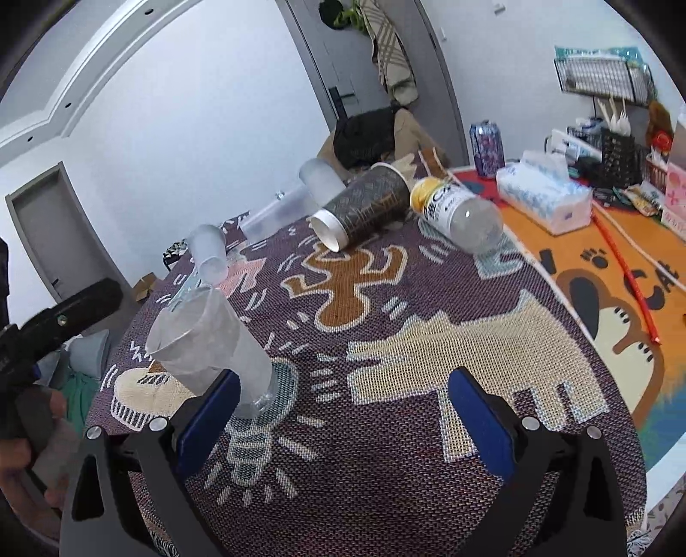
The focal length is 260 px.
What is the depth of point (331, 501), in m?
0.131
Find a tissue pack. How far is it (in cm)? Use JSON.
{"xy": [556, 204], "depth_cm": 22.8}
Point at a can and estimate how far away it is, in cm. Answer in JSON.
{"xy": [484, 134], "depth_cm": 37.1}
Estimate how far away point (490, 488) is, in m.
0.105
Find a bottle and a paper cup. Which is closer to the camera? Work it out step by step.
Bottle: pixel (470, 221), depth ≈ 24.4 cm
Paper cup: pixel (377, 196), depth ≈ 34.2 cm
Depths: 24.4 < 34.2
Closer to the camera: bottle
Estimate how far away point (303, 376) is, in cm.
22.2
